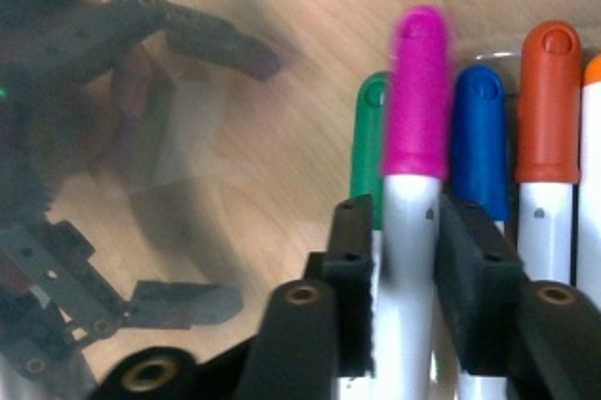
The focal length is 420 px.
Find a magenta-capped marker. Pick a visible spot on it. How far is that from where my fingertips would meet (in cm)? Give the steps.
Where the fingertips would meet: at (397, 237), depth ~ 11.2 cm
Magenta-capped marker: at (419, 84), depth ~ 9.8 cm
Forward = object depth - fingertip depth = 9.8 - 11.2 = -1.4 cm
Right of the fingertips ~ 0.4 cm
Down from the fingertips ~ -3.7 cm
Total distance = sqrt(forward**2 + right**2 + down**2) = sqrt((-1.4)**2 + 0.4**2 + (-3.7)**2) = 4.0 cm
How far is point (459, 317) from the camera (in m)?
0.08
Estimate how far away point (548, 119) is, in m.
0.12
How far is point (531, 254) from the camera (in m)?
0.12
